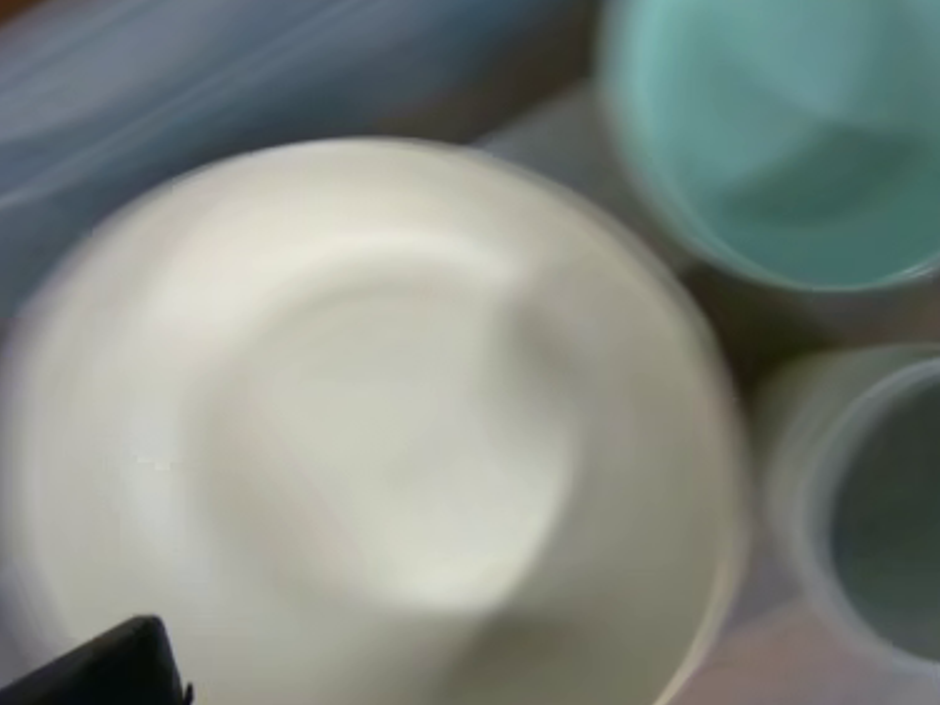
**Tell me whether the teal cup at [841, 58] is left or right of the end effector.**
Right

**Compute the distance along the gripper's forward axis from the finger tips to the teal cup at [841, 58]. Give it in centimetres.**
20.4 cm

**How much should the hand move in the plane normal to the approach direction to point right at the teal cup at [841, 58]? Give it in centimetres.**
8.4 cm right, 4.8 cm up

